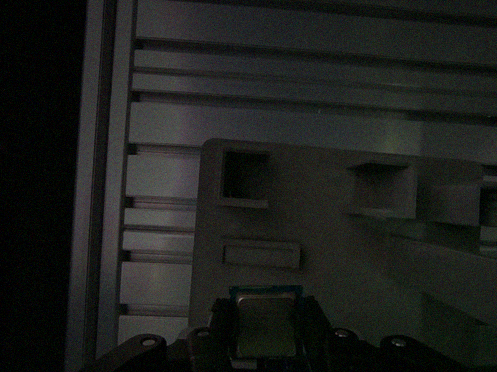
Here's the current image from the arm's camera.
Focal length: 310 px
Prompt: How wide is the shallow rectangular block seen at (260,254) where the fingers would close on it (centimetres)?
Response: The breadth of the shallow rectangular block seen at (260,254) is about 1.9 centimetres.

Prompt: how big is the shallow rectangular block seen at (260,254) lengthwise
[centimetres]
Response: The estimate for the length of the shallow rectangular block seen at (260,254) is 5.5 centimetres.

